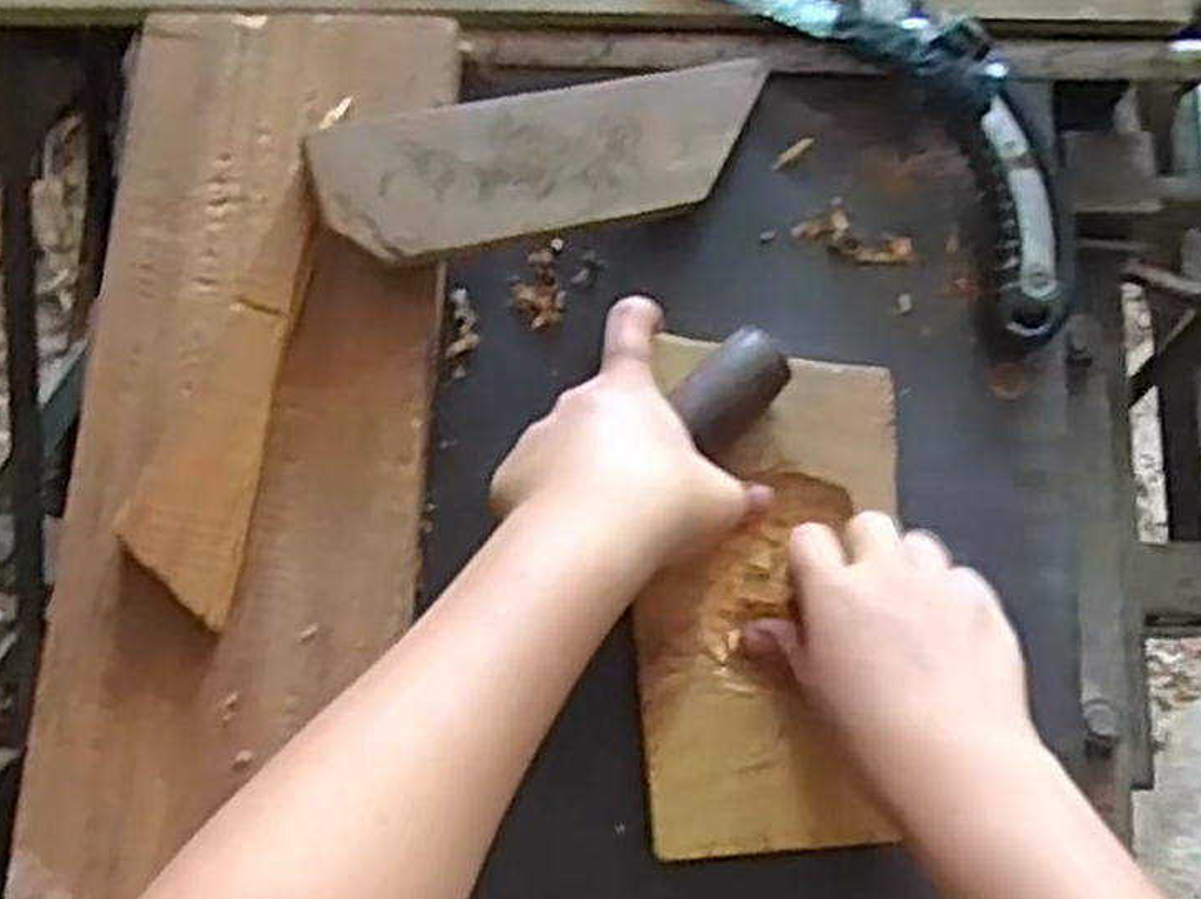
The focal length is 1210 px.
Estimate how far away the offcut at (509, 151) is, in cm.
52.5
